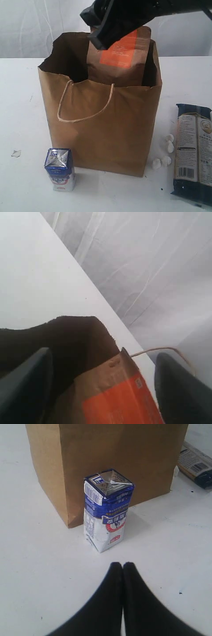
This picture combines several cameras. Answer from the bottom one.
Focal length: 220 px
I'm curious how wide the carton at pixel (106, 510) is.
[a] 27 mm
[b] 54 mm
b

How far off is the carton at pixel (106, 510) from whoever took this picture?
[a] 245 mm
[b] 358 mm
a

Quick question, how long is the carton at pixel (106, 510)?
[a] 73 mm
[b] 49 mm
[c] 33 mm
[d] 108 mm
d

